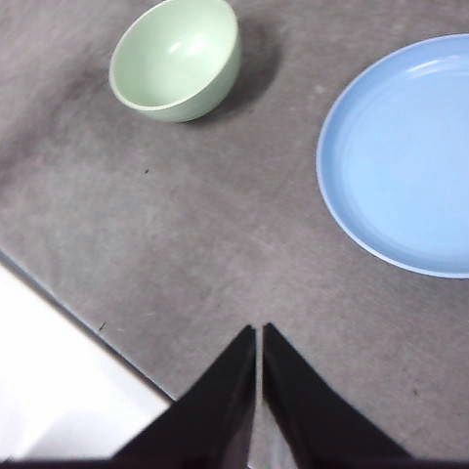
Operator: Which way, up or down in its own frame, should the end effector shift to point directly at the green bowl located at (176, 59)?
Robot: up
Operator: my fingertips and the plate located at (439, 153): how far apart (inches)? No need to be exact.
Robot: about 11 inches
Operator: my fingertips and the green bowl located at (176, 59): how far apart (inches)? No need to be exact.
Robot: about 17 inches
